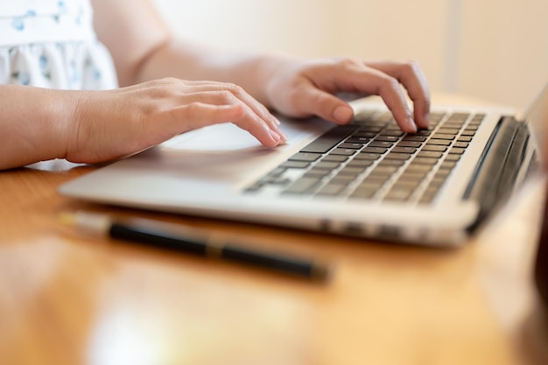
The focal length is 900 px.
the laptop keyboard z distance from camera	20.6 inches
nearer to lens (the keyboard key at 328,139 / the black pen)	the black pen
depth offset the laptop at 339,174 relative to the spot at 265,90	-10.1 inches
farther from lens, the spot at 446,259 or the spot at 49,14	the spot at 49,14
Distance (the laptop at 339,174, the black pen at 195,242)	3.9 inches
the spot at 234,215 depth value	17.9 inches
